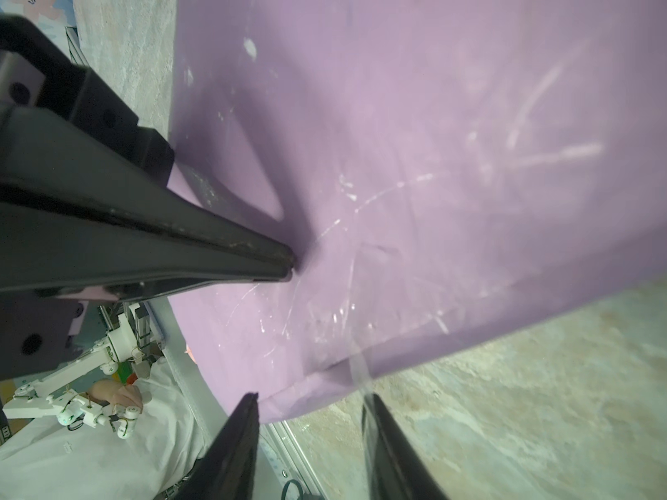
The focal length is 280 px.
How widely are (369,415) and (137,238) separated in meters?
0.08

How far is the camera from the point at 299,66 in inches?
2.46

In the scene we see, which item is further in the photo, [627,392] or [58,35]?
[58,35]

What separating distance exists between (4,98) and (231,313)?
4.28 inches

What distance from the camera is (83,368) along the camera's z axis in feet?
2.75

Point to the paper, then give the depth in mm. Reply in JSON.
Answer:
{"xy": [451, 173], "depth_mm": 47}

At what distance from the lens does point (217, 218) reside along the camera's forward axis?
7.9 cm

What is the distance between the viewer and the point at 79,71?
9.2cm

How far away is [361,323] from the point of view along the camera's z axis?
7.7cm

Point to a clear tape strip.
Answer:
[360, 368]

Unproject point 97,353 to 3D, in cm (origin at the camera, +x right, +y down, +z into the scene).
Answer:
(-79.7, 32.6, 88.3)

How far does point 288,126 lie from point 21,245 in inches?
2.78

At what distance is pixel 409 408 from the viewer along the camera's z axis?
0.19 metres

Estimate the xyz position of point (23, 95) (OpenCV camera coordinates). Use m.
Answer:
(-0.098, -0.046, 0.081)

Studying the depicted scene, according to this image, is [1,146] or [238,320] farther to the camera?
[238,320]

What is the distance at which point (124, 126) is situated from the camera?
0.368 ft

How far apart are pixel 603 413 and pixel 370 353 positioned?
0.11m

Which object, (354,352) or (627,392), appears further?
(627,392)

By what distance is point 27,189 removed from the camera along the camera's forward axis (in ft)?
0.21
